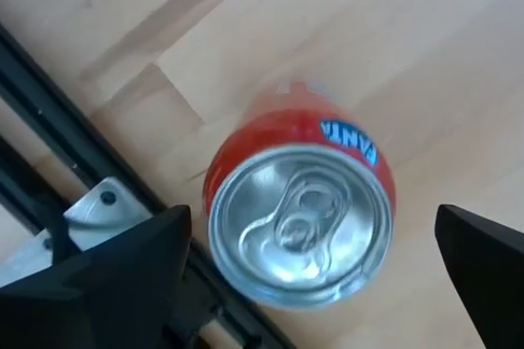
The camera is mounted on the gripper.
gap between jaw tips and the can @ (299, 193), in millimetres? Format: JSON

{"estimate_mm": 16}

